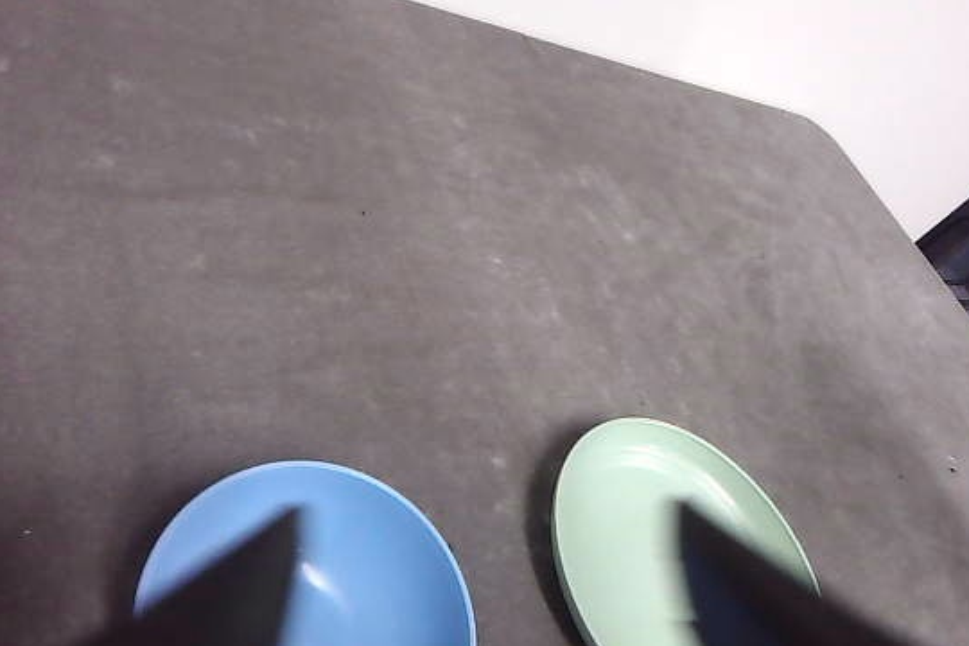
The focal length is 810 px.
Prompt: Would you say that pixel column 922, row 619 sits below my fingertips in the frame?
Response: Yes.

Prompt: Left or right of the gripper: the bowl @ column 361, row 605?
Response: Should be left.

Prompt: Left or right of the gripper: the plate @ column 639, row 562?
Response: Should be right.

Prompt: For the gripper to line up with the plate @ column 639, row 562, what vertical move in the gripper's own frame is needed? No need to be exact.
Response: Move 22 cm down.

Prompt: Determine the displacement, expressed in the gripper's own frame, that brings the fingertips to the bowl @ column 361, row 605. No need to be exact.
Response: Move 6 cm left, 18 cm down and 20 cm forward.

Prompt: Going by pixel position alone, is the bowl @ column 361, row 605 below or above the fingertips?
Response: The bowl @ column 361, row 605 appears below the fingertips in the photo.

